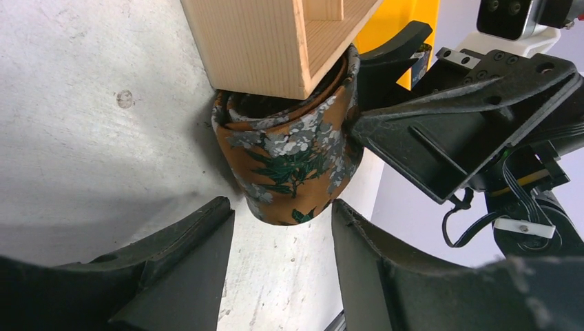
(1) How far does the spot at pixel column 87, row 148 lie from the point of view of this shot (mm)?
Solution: Around 104 mm
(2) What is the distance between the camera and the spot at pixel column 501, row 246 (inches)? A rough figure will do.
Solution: Around 11 in
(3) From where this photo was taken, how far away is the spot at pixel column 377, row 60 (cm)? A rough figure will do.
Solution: Around 24 cm
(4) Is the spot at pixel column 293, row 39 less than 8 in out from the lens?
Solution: Yep
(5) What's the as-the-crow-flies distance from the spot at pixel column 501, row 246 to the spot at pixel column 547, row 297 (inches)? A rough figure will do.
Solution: Around 12 in
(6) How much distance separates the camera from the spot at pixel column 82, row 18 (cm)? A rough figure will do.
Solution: Around 9 cm
